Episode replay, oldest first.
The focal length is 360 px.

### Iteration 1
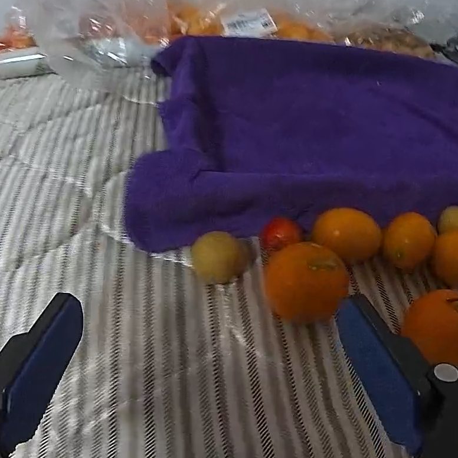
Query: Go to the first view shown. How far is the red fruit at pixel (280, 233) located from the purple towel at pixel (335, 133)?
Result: 13.1cm.

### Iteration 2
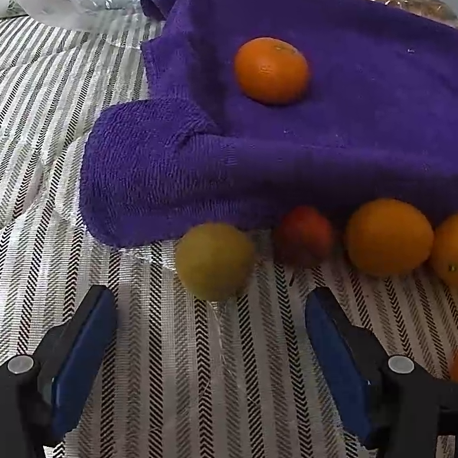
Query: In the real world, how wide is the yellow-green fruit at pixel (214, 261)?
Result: 2.7cm.

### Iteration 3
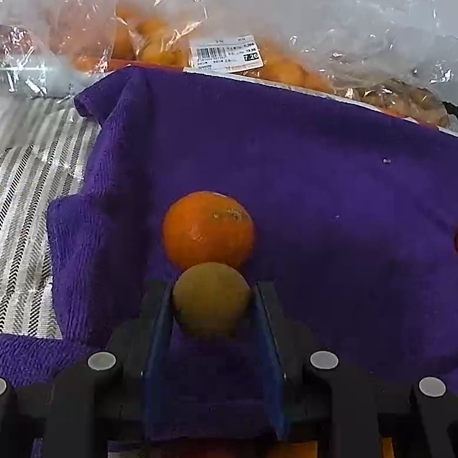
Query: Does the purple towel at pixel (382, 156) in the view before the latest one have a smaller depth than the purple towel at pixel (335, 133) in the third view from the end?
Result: Yes.
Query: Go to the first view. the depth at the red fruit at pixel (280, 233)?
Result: 18.6cm.
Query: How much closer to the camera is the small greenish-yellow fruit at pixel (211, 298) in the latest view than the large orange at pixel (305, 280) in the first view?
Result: 4.8cm.
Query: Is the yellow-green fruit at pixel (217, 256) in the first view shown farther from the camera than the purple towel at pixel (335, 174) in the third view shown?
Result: No.
